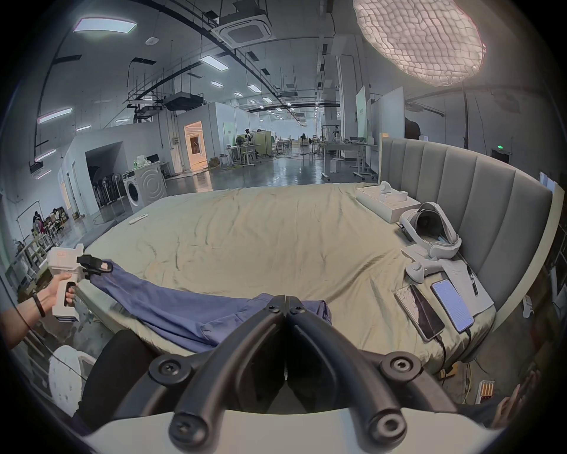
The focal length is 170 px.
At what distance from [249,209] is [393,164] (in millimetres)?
890

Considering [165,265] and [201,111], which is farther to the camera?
[201,111]

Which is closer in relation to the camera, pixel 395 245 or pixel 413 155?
pixel 395 245

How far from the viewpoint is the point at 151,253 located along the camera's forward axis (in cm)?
53.7

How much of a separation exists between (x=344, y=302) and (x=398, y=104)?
3.157 m

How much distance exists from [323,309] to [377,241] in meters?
0.335

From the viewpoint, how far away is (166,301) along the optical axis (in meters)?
0.334

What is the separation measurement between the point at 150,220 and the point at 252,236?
2.589 ft

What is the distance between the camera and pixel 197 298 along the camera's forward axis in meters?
0.348

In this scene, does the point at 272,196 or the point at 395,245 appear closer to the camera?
the point at 395,245

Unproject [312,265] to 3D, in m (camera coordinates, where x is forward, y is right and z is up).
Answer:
(0.451, 0.079, -0.106)

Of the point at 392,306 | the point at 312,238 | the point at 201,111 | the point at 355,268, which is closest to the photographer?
the point at 392,306

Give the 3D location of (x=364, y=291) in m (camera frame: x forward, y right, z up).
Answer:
(0.353, 0.194, -0.153)

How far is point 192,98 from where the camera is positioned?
4.764m

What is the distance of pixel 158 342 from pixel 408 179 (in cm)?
115.1

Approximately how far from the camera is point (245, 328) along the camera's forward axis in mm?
72

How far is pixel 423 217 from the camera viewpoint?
0.506 m

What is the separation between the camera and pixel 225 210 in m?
0.843

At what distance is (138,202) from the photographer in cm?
215.4

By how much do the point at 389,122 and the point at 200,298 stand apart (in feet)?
11.850

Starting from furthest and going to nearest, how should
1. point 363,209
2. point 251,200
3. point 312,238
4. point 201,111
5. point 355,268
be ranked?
1. point 201,111
2. point 251,200
3. point 363,209
4. point 312,238
5. point 355,268

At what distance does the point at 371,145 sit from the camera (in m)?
3.047

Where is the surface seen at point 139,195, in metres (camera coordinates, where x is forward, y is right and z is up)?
(2.065, -2.368, 0.528)
